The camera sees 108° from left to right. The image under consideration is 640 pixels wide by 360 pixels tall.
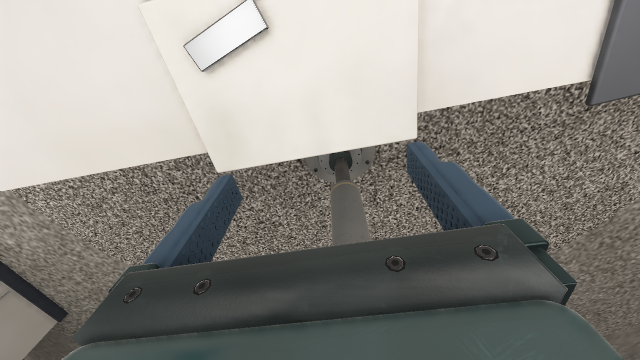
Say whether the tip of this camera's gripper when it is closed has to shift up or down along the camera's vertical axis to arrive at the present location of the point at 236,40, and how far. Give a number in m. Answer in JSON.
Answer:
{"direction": "up", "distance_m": 0.141}

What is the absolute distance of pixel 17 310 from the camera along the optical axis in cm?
186.3

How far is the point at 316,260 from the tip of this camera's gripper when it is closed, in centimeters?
9.4

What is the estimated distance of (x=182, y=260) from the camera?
0.322ft

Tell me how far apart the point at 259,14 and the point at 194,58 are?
0.085 meters

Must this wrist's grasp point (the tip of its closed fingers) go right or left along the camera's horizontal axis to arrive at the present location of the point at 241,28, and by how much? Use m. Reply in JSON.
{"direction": "left", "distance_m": 0.079}

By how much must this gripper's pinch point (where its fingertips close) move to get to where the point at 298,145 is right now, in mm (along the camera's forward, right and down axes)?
(161, -28, -41)

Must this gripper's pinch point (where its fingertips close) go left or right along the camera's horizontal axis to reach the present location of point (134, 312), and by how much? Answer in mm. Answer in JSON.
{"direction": "left", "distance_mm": 46}

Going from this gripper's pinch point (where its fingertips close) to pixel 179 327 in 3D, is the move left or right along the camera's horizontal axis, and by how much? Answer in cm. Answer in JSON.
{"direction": "left", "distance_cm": 3.1}

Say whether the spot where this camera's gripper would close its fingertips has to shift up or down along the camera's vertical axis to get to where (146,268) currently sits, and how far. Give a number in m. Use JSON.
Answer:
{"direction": "down", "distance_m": 0.037}

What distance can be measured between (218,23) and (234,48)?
2.5 cm

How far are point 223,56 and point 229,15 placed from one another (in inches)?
1.53

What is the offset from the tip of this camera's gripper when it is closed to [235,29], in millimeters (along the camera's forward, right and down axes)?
(88, -86, -149)

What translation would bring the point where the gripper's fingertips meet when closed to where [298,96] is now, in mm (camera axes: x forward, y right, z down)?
(129, -25, -95)

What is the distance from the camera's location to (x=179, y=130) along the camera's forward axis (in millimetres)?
314

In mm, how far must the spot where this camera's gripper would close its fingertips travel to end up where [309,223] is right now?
1453

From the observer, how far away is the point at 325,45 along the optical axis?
254 mm

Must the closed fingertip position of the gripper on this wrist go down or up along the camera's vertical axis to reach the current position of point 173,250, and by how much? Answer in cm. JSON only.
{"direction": "down", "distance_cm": 3.4}

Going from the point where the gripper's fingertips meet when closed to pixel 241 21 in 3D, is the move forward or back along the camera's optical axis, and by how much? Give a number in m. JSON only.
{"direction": "forward", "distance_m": 0.085}

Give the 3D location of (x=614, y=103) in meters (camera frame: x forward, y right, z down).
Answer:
(1.154, 1.440, -0.374)
